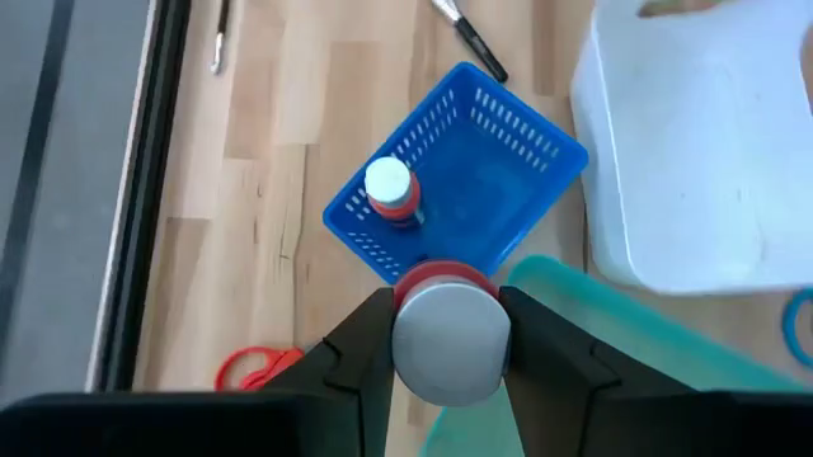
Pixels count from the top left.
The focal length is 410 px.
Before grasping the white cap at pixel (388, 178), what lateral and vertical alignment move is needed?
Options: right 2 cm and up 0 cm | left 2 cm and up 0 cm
left 2 cm and up 0 cm
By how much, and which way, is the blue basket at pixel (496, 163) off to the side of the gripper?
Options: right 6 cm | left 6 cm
right 6 cm
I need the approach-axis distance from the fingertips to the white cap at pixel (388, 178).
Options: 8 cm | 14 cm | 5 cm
14 cm
